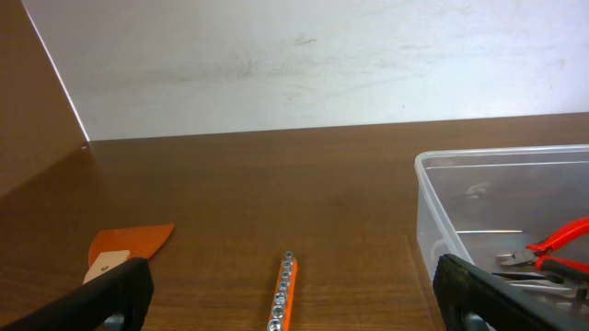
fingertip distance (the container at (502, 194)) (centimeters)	29
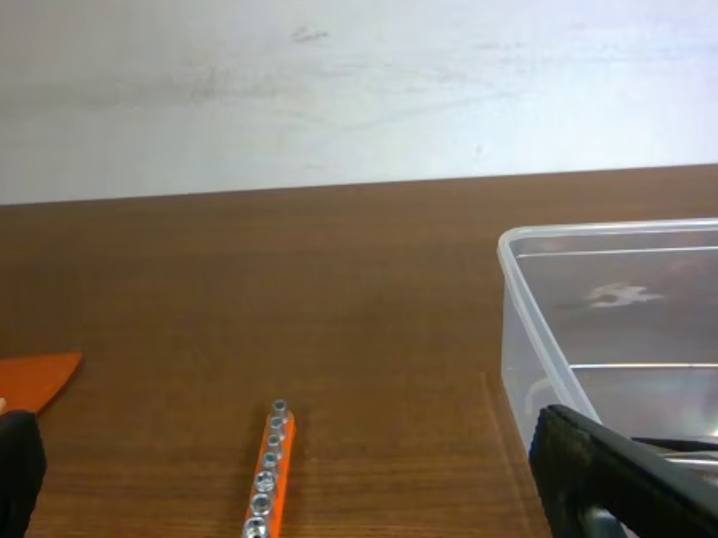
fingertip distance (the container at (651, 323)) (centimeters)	32
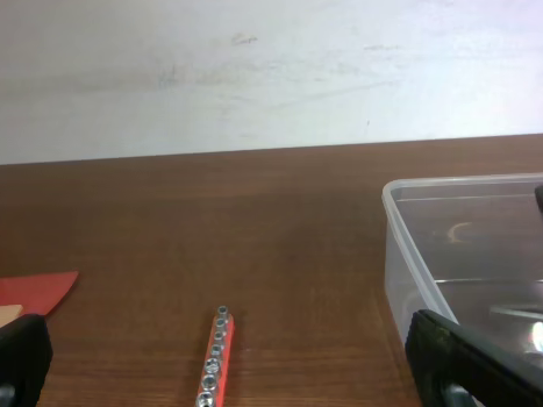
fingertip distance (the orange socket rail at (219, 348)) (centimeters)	19
